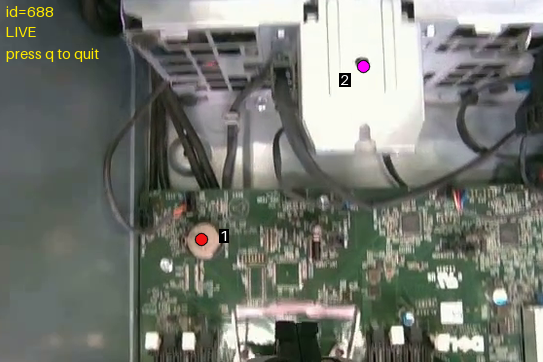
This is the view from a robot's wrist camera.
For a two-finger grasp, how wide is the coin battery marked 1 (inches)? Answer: 0.8
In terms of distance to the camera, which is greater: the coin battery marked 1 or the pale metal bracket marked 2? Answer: coin battery
